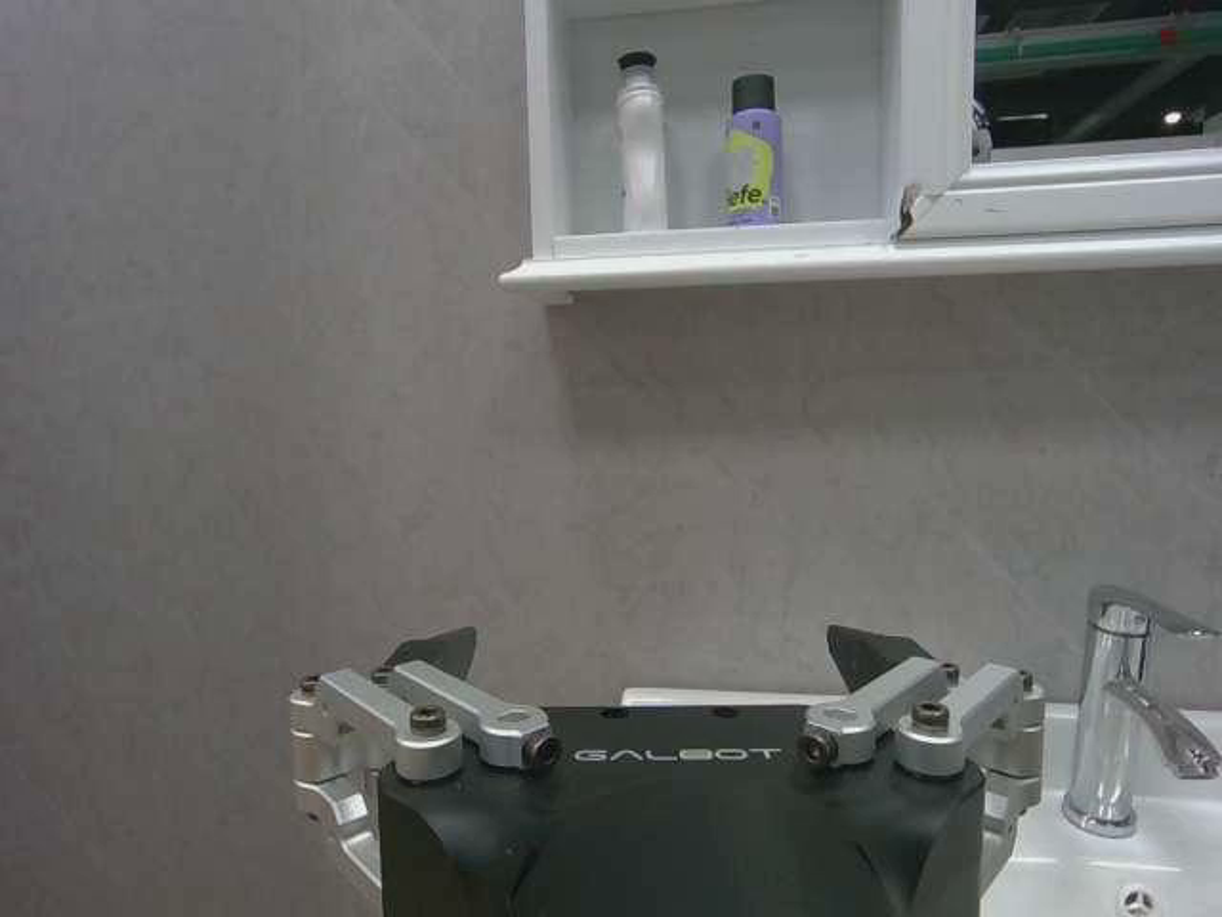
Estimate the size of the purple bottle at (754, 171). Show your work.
True size ≈ 11.0 cm
Endpoints: (754, 75), (754, 224)
Size in the image = 224 − 75 = 149 px
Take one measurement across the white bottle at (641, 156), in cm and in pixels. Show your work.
True size ≈ 13.6 cm
Endpoints: (637, 52), (645, 229)
Size in the image = √((645 − 637)² + (229 − 52)²) = 177 px
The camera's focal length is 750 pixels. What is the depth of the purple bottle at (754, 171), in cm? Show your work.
Distance = focal length × true size ÷ size in the image = 750 × 11.0 ÷ 149 = 55.4 cm
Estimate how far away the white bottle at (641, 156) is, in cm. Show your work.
Distance = focal length × true size ÷ size in the image = 750 × 13.6 ÷ 177 = 57.6 cm
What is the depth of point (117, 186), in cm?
70.3
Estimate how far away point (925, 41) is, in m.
0.500
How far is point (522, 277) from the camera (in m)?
0.561
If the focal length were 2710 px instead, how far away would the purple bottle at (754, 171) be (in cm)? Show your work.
Distance = focal length × true size ÷ size in the image = 2710 × 11.0 ÷ 149 = 200.1 cm
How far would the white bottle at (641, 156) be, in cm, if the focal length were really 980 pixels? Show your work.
Distance = focal length × true size ÷ size in the image = 980 × 13.6 ÷ 177 = 75.3 cm
